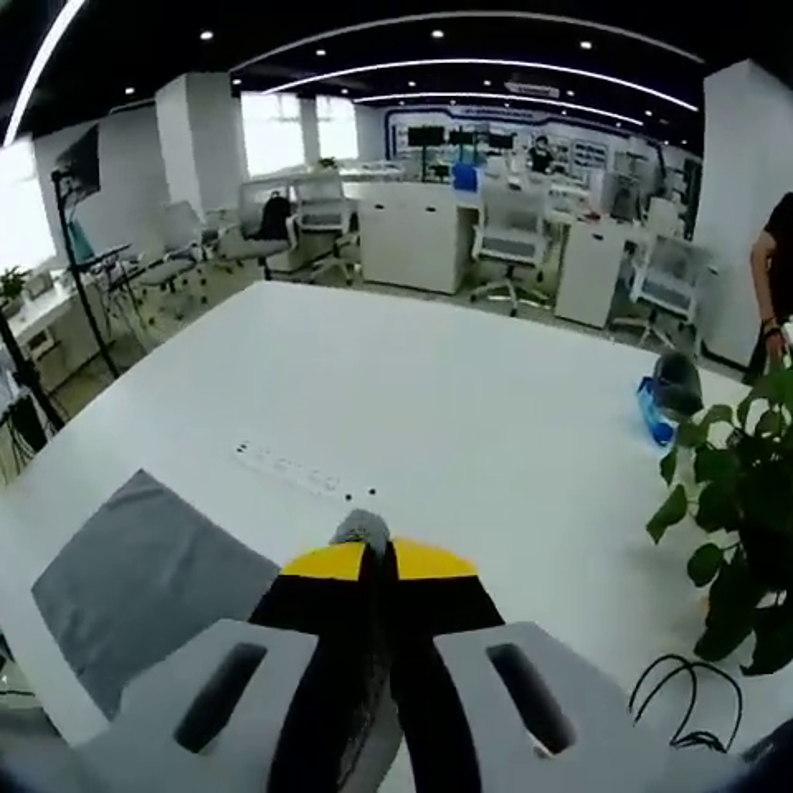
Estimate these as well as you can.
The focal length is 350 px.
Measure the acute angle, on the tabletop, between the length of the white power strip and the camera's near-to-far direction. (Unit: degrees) 67 deg.
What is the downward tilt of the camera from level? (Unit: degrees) 41 deg.
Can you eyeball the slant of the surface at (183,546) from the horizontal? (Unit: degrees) 1 deg.
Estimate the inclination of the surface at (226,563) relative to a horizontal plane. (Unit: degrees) 0 deg.
